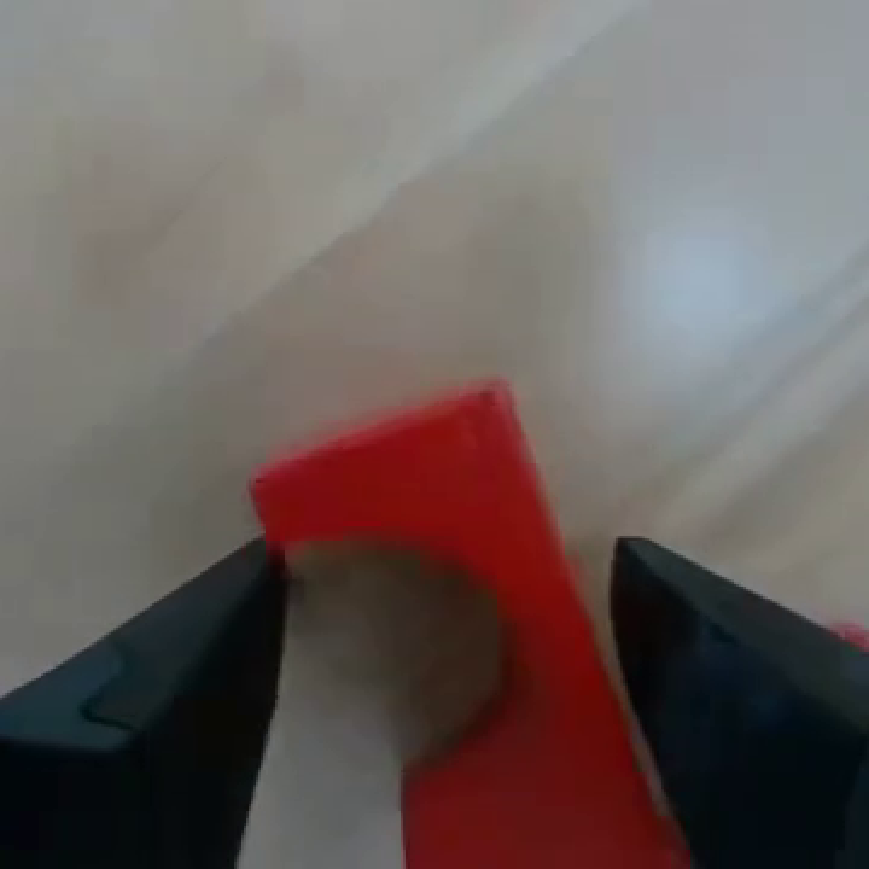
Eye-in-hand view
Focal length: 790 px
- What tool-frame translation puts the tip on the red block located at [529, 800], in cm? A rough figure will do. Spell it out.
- right one centimetre / down three centimetres / back one centimetre
